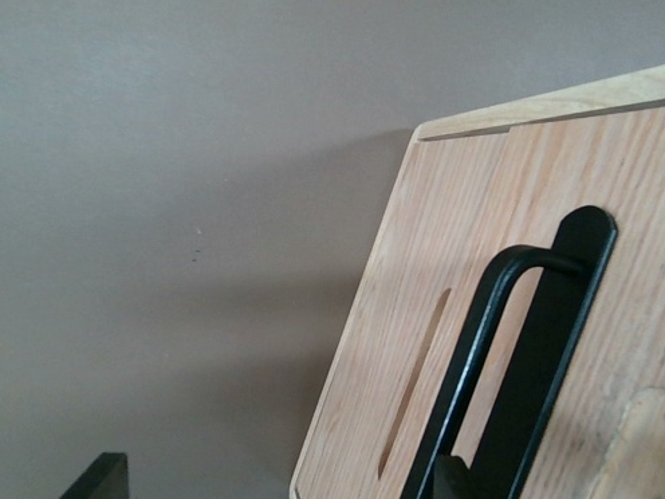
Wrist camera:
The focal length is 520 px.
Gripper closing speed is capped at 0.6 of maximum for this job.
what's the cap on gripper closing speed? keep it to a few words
0.6 of maximum
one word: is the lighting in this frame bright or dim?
Dim
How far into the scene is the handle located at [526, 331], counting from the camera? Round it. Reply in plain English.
As far as I can tell, the handle located at [526, 331] is 20cm from the camera.
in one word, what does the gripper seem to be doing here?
Grasping
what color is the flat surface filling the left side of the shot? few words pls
Brownish grey
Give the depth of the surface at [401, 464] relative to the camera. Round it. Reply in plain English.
The photo places the surface at [401, 464] at a depth of 27cm.
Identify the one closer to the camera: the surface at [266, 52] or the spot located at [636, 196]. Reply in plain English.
Of the surface at [266, 52] and the spot located at [636, 196], nearest the camera position is the spot located at [636, 196].
